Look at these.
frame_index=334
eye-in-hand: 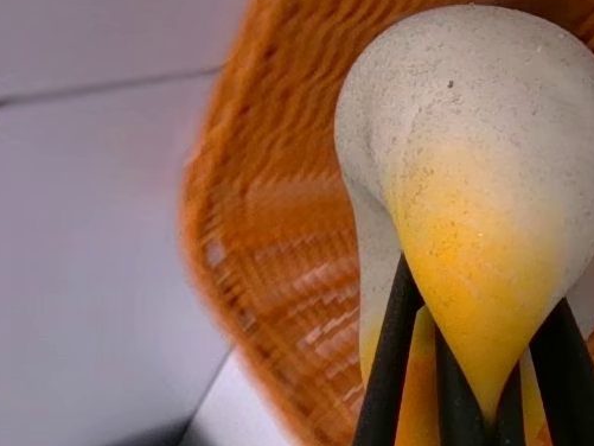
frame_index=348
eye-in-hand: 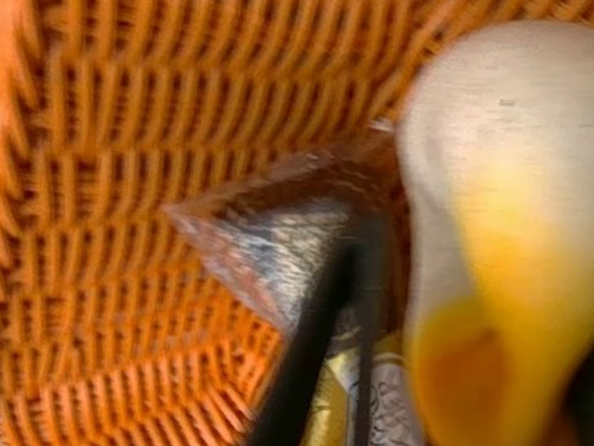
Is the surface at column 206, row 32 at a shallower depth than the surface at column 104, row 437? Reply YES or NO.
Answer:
YES
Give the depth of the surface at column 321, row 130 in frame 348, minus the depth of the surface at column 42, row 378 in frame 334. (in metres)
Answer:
-0.172 metres
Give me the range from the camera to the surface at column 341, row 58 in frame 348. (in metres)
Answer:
around 0.182 metres
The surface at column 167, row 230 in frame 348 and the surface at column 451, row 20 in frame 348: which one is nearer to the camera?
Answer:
the surface at column 451, row 20 in frame 348
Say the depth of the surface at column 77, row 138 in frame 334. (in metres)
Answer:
around 0.251 metres
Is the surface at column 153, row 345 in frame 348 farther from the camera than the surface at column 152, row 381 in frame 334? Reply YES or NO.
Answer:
NO
